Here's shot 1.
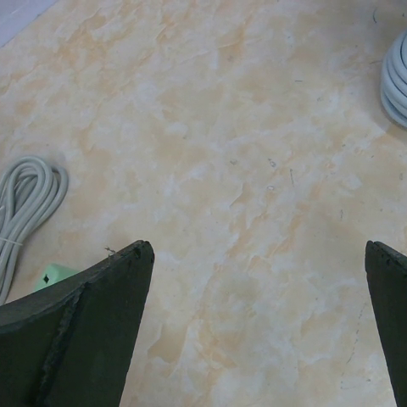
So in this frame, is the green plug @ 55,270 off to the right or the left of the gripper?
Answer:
left
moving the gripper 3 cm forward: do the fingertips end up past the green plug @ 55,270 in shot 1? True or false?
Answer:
false
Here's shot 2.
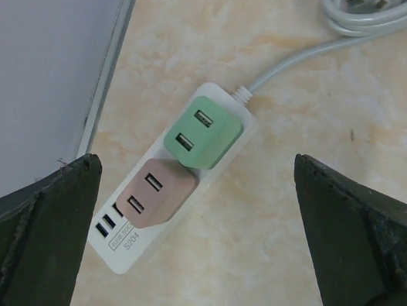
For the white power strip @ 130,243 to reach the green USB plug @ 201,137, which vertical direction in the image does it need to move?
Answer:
up
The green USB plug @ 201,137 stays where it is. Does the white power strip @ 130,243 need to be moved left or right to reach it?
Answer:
right
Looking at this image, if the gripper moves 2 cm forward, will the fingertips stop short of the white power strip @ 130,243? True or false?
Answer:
false
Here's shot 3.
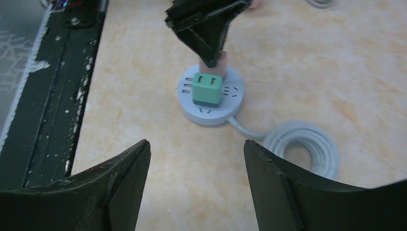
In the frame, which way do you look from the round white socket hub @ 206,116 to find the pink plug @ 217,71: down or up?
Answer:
up
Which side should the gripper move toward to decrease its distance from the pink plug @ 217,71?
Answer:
right
